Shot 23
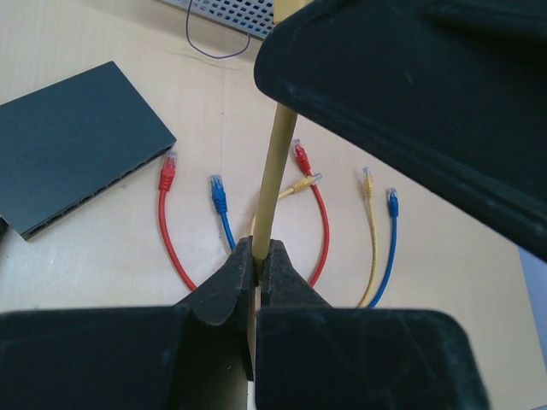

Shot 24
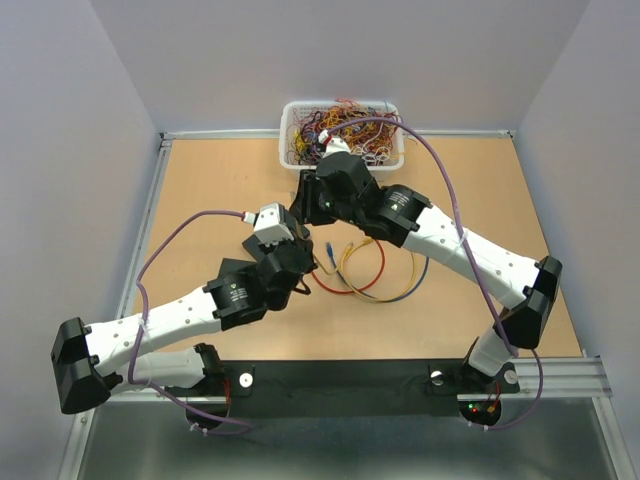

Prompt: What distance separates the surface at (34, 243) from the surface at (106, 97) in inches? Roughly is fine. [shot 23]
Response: 6

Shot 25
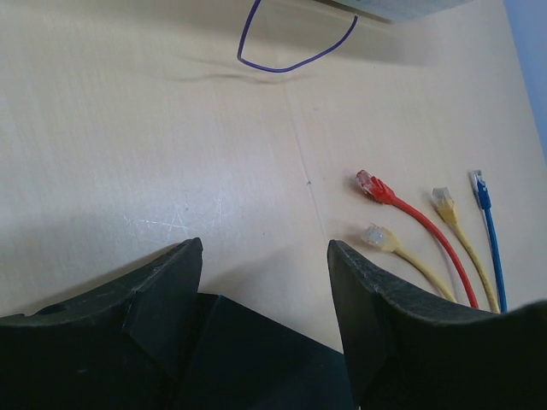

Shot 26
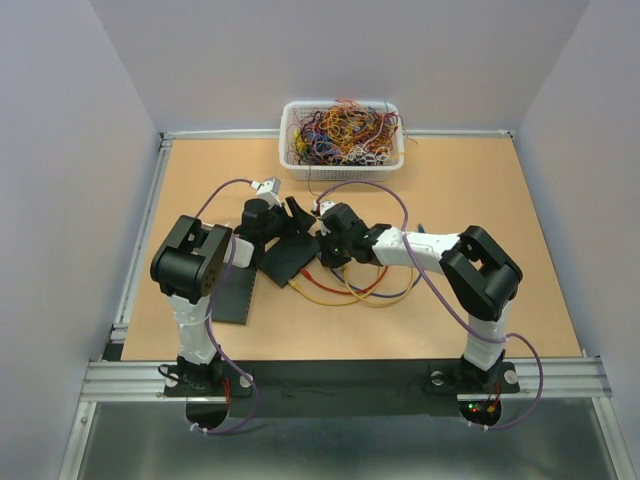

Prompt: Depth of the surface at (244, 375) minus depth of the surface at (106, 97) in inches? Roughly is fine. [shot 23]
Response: -10

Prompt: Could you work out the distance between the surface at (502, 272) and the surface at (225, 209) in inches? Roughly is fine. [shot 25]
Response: 14

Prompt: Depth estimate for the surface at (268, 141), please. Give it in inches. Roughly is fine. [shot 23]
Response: 17

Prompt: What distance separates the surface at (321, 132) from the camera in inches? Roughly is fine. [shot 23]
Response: 19

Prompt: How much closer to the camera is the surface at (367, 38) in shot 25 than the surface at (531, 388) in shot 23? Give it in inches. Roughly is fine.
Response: 11

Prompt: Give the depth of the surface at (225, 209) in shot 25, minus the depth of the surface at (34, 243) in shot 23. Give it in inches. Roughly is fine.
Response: -4

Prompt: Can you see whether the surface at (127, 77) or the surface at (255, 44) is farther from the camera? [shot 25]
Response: surface at (255, 44)

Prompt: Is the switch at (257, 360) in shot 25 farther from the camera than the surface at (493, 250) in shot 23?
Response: no

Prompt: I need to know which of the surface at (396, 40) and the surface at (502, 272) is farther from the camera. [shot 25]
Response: surface at (502, 272)

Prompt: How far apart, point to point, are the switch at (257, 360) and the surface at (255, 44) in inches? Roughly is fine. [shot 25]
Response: 7

